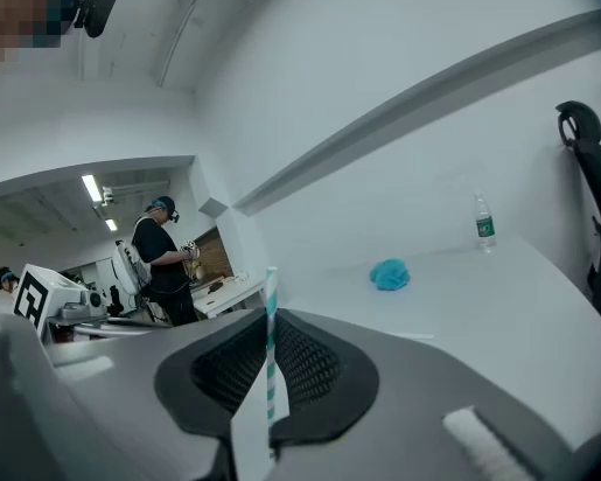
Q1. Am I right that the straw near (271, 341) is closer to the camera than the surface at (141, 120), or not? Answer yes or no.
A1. yes

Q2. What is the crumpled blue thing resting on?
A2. A white table.

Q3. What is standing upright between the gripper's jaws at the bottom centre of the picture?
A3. It is a striped straw.

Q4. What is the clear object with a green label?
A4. It is a plastic bottle.

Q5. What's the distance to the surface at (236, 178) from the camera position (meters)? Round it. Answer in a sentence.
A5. From the viewpoint of this photo, the surface at (236, 178) is 1.4 metres away.

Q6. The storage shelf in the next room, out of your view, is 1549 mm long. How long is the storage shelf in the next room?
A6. The storage shelf is 1549 mm long.

